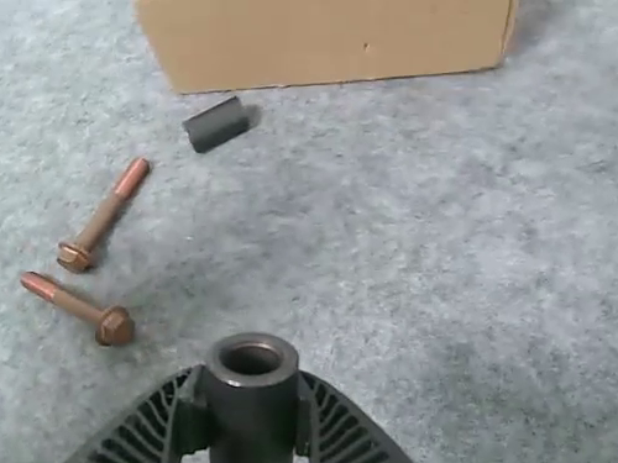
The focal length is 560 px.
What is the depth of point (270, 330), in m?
0.257
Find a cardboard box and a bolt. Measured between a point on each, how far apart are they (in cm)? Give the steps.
Cardboard box: at (211, 41), depth ~ 29.9 cm
Bolt: at (113, 321), depth ~ 25.7 cm
Offset across the image ~ 15.3 cm
Depth offset = 29.9 - 25.7 = 4.2 cm
Distance = sqrt(offset across the image**2 + depth offset**2) = sqrt(15.3**2 + 4.2**2) = 15.9 cm
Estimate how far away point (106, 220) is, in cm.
29.5
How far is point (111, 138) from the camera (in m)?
0.334
